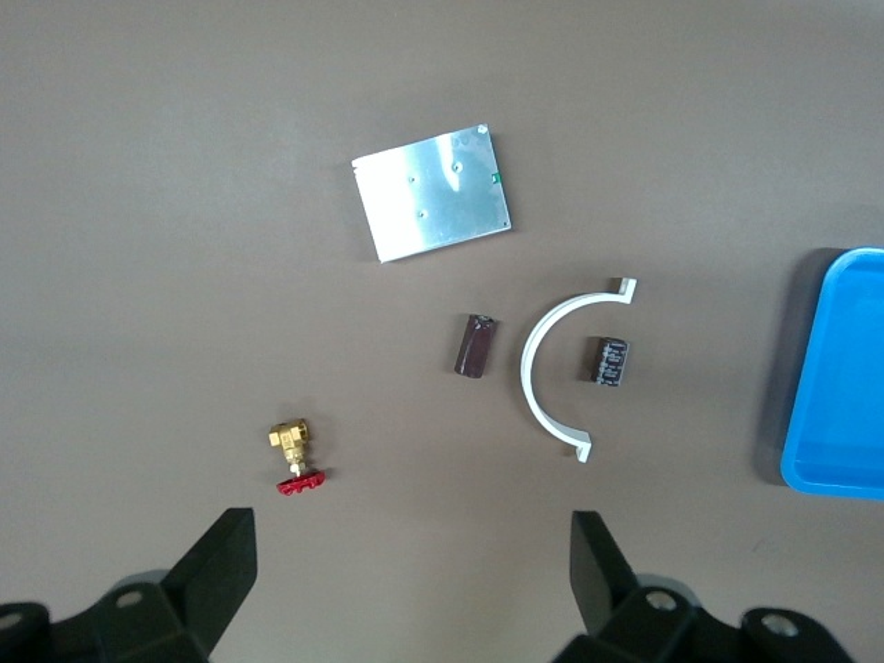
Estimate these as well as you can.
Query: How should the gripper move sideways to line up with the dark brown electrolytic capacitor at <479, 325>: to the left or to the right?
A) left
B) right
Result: B
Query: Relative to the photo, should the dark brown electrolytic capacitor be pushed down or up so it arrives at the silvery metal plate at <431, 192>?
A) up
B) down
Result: A
